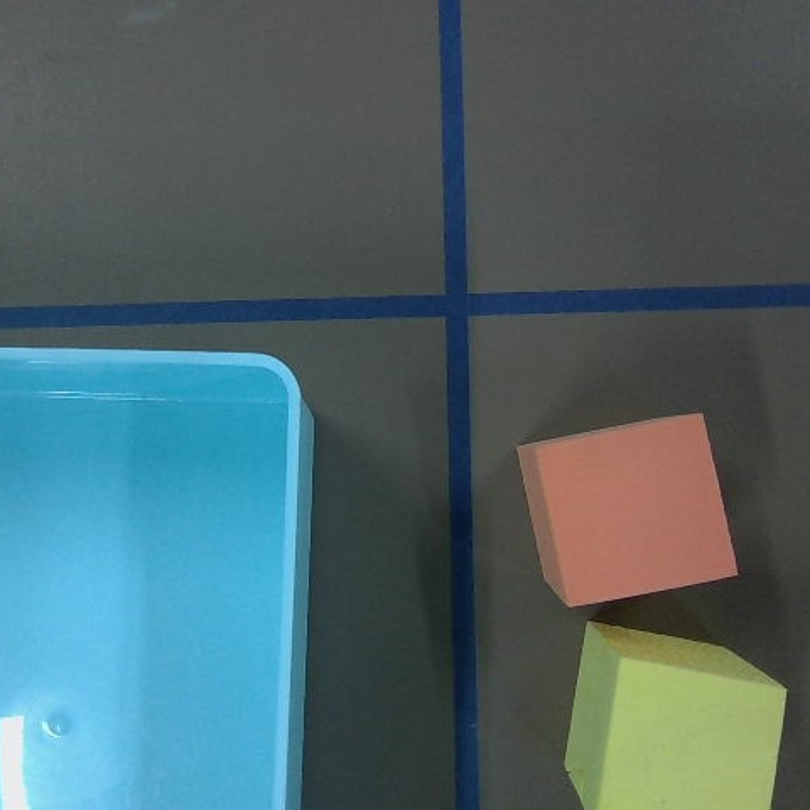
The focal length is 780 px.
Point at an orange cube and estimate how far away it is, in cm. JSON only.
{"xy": [625, 498], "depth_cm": 28.7}
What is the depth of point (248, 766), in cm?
34.8
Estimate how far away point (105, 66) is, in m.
0.368
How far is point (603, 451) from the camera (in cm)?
28.9
